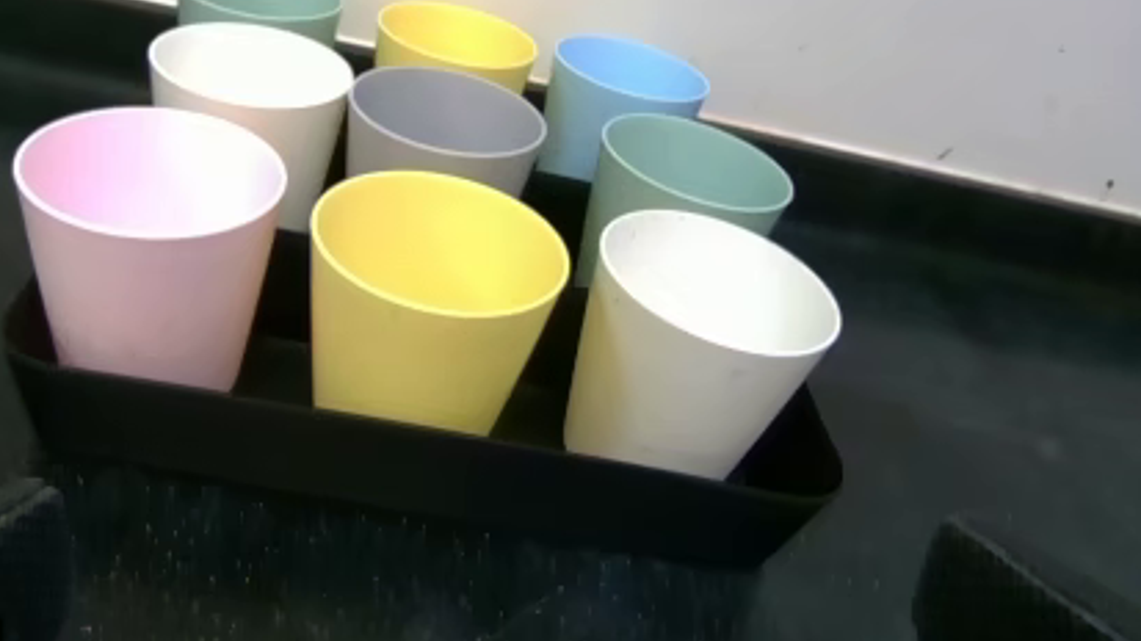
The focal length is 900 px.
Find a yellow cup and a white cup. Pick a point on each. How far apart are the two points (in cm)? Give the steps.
Yellow cup: pixel (440, 258), depth: about 29.3 cm
White cup: pixel (703, 377), depth: about 25.4 cm
Difference across the image: about 8.2 cm
Depth difference = 29.3 - 25.4 = 3.9 cm
Distance = sqrt(difference across the image^2 + depth difference^2) = sqrt(8.2^2 + 3.9^2) = 9.1 cm
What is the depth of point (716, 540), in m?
0.280
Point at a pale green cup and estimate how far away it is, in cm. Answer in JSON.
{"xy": [661, 142], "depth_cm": 36.9}
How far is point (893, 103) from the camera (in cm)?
48.8
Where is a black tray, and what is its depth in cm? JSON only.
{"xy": [250, 437], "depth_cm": 26.5}
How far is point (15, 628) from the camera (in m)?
0.096
